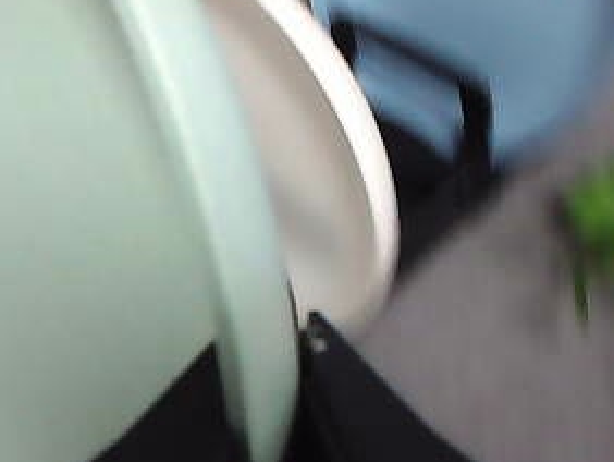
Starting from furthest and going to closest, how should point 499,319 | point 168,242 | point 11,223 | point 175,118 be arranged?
point 499,319, point 11,223, point 168,242, point 175,118

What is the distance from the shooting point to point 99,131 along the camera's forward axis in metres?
0.15

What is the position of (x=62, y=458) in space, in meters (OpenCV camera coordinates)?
(-0.043, 0.040, 0.177)

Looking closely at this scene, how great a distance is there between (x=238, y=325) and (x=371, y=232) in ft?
0.93

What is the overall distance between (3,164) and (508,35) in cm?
37.0

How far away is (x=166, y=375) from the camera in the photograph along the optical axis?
153mm

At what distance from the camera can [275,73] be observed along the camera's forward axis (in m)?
0.41

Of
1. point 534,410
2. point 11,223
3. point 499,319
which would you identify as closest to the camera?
point 11,223

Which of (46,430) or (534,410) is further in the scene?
(534,410)

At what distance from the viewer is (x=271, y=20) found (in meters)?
0.35

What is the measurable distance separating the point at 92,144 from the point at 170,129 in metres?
0.06

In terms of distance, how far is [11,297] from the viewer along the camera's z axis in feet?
0.58

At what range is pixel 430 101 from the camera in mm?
516

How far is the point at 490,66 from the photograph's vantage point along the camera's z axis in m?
0.50

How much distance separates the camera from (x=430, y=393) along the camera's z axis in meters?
0.47

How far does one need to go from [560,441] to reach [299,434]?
0.35 metres

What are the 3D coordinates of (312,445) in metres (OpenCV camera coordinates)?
(0.001, 0.022, 0.106)

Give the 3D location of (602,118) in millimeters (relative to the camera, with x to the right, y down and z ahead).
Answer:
(161, -61, 542)

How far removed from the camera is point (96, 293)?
0.16 m

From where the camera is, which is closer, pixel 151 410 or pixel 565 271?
pixel 151 410

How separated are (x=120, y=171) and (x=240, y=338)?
58mm

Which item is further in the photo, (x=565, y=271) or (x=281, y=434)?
(x=565, y=271)
